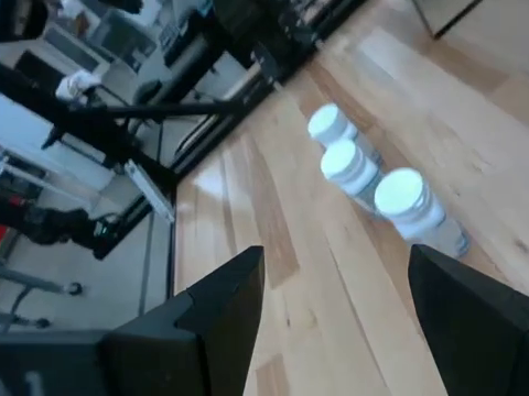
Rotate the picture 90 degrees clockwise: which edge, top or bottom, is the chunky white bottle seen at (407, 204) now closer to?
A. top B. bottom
B
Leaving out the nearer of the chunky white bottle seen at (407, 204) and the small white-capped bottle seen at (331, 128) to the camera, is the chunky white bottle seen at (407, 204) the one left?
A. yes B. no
B
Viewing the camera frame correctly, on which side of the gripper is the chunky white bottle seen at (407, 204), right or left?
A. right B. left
A
